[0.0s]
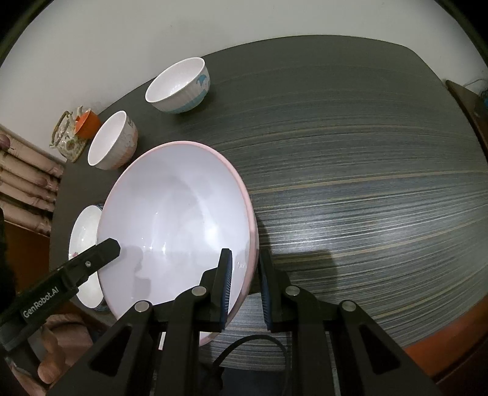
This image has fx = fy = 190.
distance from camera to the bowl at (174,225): 18.5 cm.
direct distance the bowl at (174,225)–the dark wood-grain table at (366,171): 22.9 cm.
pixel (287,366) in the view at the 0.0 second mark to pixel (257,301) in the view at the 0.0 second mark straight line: 9.8 cm.
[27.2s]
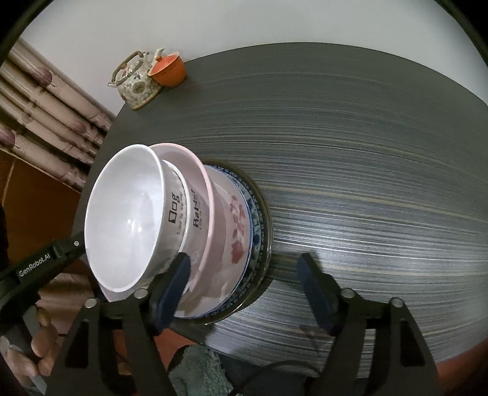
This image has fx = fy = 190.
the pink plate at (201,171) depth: 13.5 cm.
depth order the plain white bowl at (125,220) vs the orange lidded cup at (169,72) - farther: The orange lidded cup.
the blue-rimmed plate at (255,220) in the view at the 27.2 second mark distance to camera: 18.3 cm.
